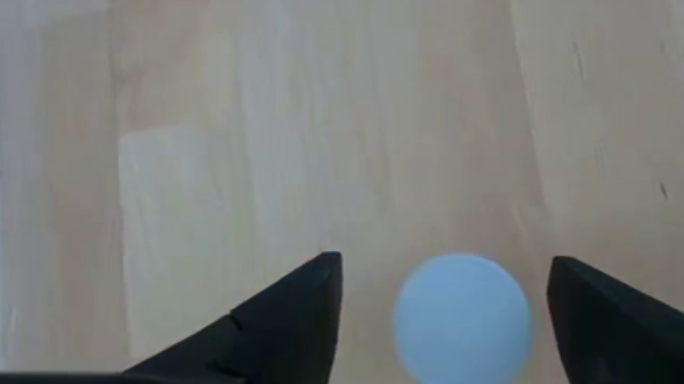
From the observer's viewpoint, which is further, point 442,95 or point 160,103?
point 160,103

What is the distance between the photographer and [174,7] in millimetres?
192

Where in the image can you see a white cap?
[463, 324]

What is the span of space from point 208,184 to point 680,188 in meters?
0.148

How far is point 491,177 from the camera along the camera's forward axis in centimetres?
15.3

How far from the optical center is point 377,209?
0.161m

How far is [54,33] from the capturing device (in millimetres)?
204

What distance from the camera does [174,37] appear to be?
7.46 inches

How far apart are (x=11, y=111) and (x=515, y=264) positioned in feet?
0.620

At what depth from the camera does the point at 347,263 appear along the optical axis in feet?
0.530

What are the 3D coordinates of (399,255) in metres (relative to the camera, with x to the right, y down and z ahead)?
(0.018, 0.020, 0.158)

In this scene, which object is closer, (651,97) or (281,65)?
(651,97)

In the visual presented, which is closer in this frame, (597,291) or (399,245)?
(597,291)

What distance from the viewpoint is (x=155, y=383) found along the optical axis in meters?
0.045

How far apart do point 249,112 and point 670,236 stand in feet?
0.451

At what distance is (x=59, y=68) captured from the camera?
0.659 ft

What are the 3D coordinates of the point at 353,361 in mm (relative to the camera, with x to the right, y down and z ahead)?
(4, 52, 157)

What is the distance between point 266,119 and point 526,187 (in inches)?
3.45
